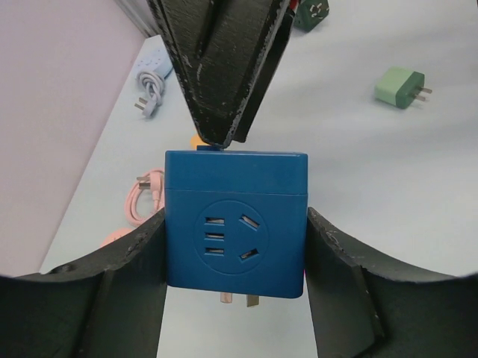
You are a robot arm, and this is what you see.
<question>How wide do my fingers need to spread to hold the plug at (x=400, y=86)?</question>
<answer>~5.6 cm</answer>
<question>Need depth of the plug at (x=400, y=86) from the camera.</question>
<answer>~35.9 cm</answer>
